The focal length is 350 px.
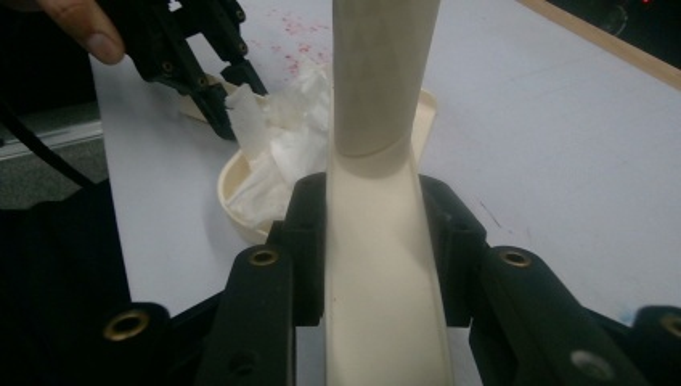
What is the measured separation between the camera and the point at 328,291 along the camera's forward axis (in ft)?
0.262

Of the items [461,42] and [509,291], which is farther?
[461,42]

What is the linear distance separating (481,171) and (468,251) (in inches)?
7.35

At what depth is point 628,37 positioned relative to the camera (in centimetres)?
152.8

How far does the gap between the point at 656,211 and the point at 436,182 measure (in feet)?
0.758

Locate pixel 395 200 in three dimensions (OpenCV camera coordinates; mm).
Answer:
(15, 2, 94)

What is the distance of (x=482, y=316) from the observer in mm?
73

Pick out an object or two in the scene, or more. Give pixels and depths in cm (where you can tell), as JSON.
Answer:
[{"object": "post", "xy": [383, 73], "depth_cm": 8.2}, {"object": "tissue", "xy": [289, 137]}]

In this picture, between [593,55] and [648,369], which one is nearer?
[648,369]

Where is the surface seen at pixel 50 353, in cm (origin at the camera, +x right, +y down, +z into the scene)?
(-16.1, 8.9, 19.3)

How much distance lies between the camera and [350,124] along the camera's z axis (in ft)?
0.316

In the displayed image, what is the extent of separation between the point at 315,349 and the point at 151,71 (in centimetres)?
16.8

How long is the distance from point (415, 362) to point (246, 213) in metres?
0.134

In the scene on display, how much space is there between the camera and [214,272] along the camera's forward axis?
18.6cm

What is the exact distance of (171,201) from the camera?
0.213 metres

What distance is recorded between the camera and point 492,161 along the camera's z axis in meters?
0.256

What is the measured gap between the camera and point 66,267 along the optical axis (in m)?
0.234
